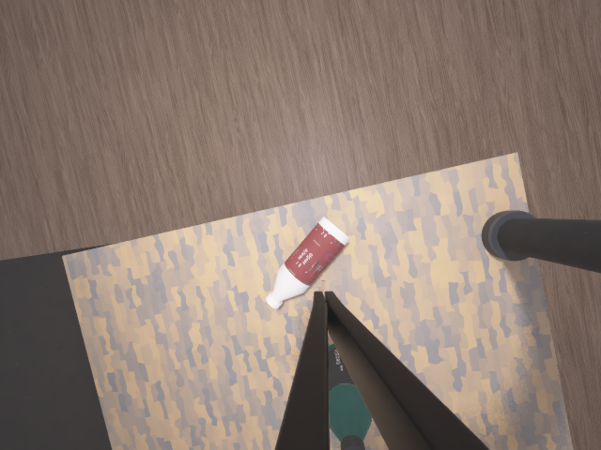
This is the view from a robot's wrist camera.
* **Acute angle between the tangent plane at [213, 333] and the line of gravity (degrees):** 90
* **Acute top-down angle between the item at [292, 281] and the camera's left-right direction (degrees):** 50
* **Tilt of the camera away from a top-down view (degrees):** 6
